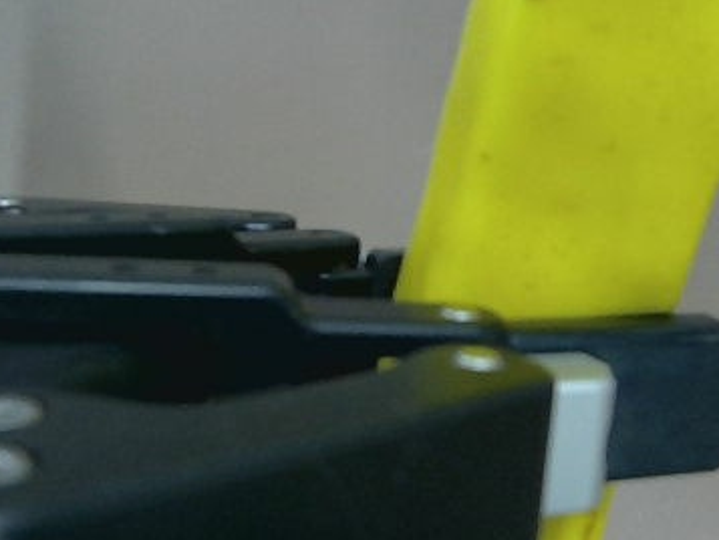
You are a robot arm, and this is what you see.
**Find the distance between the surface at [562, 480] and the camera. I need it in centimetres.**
9.9 cm.

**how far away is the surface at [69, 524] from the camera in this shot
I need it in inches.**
2.6 in.

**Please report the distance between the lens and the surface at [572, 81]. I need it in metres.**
0.114 m.

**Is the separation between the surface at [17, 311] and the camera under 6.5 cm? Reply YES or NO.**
NO.

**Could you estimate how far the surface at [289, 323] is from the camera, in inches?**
4.0 in.

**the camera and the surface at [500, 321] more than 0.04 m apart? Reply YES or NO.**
YES.

